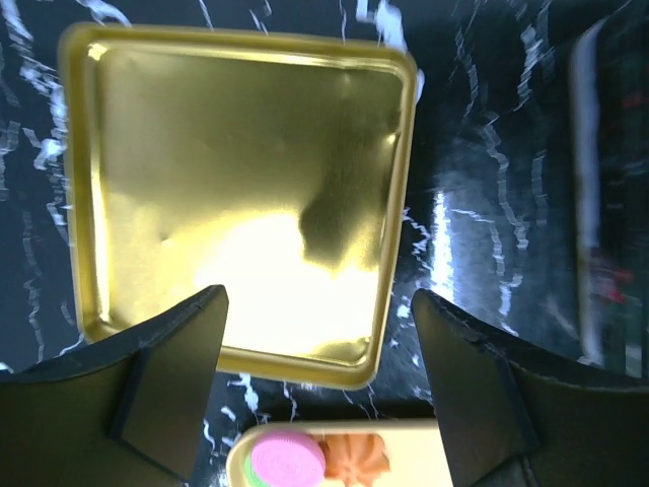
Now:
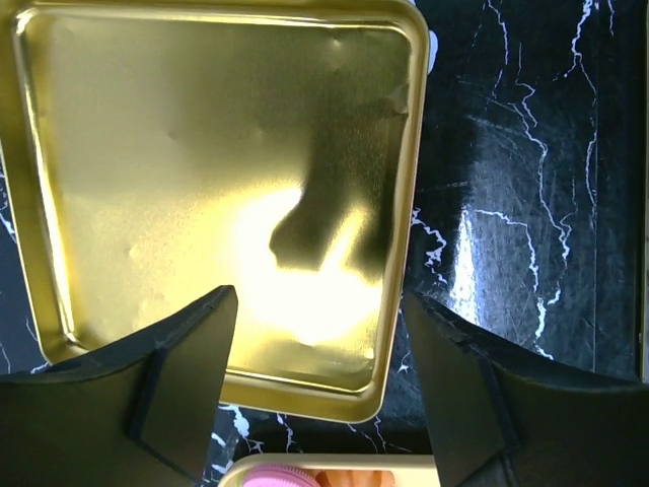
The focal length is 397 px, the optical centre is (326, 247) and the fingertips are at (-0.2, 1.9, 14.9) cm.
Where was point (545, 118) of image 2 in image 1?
[506, 137]
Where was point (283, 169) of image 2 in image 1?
[300, 174]
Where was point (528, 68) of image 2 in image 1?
[493, 99]
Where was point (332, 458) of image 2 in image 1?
[330, 425]
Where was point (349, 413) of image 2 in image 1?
[345, 381]
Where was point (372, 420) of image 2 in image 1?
[366, 390]
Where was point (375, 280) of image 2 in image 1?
[372, 268]
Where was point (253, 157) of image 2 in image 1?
[276, 164]
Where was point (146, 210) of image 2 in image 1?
[182, 207]
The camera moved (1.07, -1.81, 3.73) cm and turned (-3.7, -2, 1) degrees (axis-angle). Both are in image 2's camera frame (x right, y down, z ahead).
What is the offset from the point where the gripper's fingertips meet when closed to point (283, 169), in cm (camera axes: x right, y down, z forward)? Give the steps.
Same point in image 1: (300, 174)
Lens distortion: small
Corrected for the turn = (300, 174) rotated by (3.7, 2, -1) degrees = (312, 148)
Disparity in x = 312 - 283 = 29 px
Pixels from centre = 312 - 326 = -14 px
Depth = (focal length · move right - pixels from centre · move ahead) / disparity = (397 · 1.07 - (-14) · 3.73) / 29 = (424.79 - (-52.22)) / 29 = 477.01 / 29 = 16.4 cm
Right of the camera = (x - centre x) · depth / focal length = (283 - 326) · 16.4 / 397 = -1.8 cm
Down from the camera = (y - centre y) · depth / focal length = (169 - 247) · 16.4 / 397 = -3.2 cm
Offset = (right, down, depth) - fingertips = (-1.8, -3.2, 16.4) - (-0.2, 1.9, 14.9) = (-1.6, -5.1, 1.5) cm
Would closing now pinch that exact spot? no
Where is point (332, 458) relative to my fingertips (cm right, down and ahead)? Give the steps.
Same point in image 1: (330, 425)
Lens distortion: small
Corrected for the turn = (330, 425) rotated by (3.7, 2, -1) degrees = (346, 395)
Disparity in y = 395 - 458 = -63 px
Pixels from centre = 395 - 247 = 148 px
Depth = (focal length · move down - pixels from centre · move ahead) / disparity = (397 · (-1.81) - 148 · 3.73) / (-63) = (-718.57 - 552.04) / (-63) = -1270.61 / (-63) = 20.2 cm
Right of the camera = (x - centre x) · depth / focal length = (332 - 326) · 20.2 / 397 = 0.3 cm
Down from the camera = (y - centre y) · depth / focal length = (458 - 247) · 20.2 / 397 = 10.7 cm
Offset = (right, down, depth) - fingertips = (0.3, 10.7, 20.2) - (-0.2, 1.9, 14.9) = (0.5, 8.8, 5.3) cm
Would closing now pinch that exact spot? no
